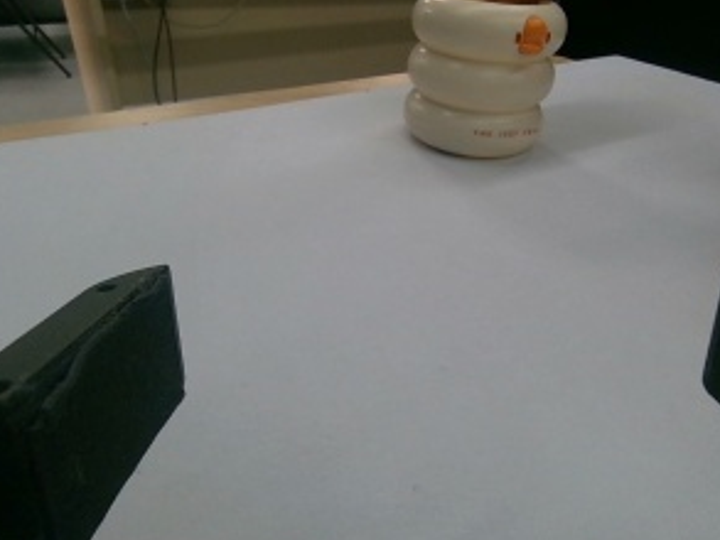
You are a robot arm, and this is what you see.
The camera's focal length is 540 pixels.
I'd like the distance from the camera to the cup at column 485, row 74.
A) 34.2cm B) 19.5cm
A
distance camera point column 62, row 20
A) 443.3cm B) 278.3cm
B
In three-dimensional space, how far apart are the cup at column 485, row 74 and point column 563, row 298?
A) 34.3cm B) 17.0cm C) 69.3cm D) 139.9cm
B
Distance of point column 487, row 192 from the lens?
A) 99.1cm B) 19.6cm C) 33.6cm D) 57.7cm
C
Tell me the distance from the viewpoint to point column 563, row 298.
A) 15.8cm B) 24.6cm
B
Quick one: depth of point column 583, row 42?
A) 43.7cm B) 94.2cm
B
